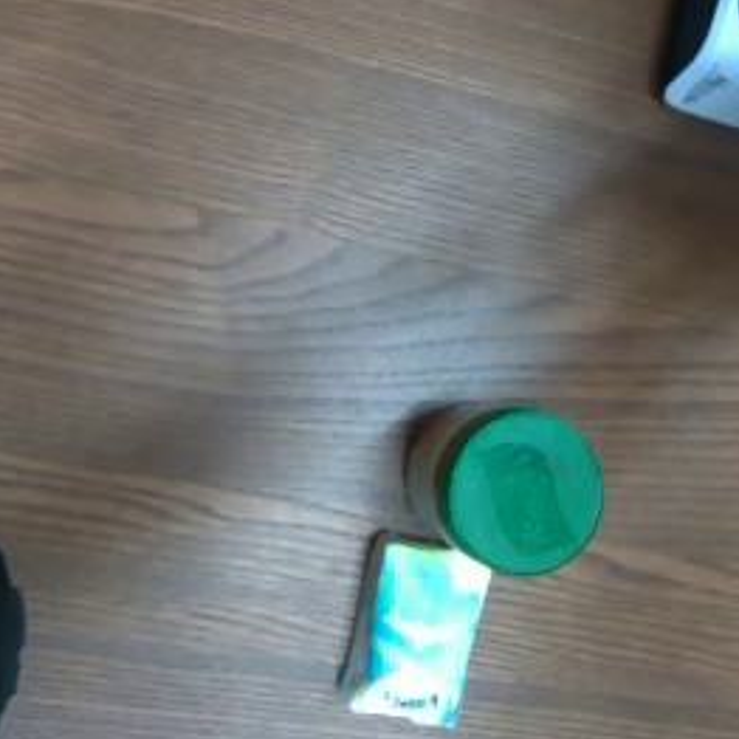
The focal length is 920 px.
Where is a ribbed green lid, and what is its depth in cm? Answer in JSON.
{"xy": [520, 483], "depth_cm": 36.7}
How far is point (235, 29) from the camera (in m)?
0.442
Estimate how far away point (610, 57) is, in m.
0.494
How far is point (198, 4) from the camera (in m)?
0.439
